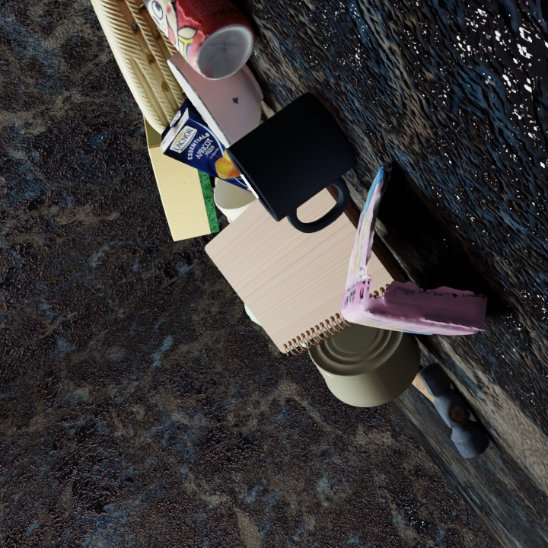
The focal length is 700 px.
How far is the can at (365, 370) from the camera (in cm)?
86.7
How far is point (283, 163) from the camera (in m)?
0.533
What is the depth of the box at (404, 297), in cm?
56.1
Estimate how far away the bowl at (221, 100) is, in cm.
72.3
